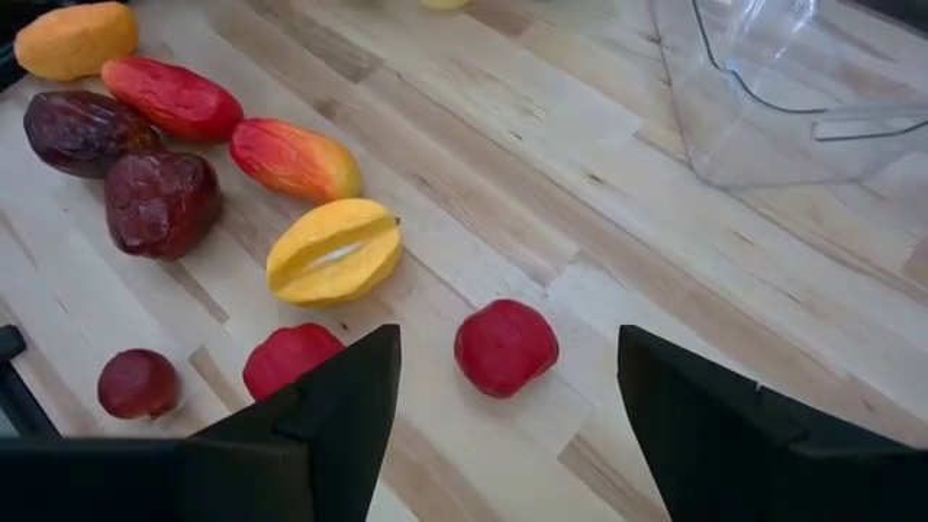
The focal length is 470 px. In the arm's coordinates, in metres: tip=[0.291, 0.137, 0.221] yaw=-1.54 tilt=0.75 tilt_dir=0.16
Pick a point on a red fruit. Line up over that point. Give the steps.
Red fruit: at (508, 350)
Spot straight below the gripper: (518, 415)
Error right in the picture ≈ -0.005 m
Error up in the picture ≈ 0.033 m
Picture right, in the arm's axes = (cos(yaw), sin(yaw)) = (cos(-1.54), sin(-1.54)) = (0.031, -1.000)
Picture up, in the arm's axes = (-sin(yaw), cos(yaw)) = (1.000, 0.031)
Move = error right × picture right + error up × picture up = -0.005 × (0.031, -1.000) + 0.033 × (1.000, 0.031) = (0.033, 0.006) m
New position = tip + move = (0.291, 0.137) + (0.033, 0.006) = (0.324, 0.143) m
Length of the move = √(0.033² + 0.006²) = 0.034 m
Already lined up (within 0.02 m)? 0.034 ≥ 0.02, so no
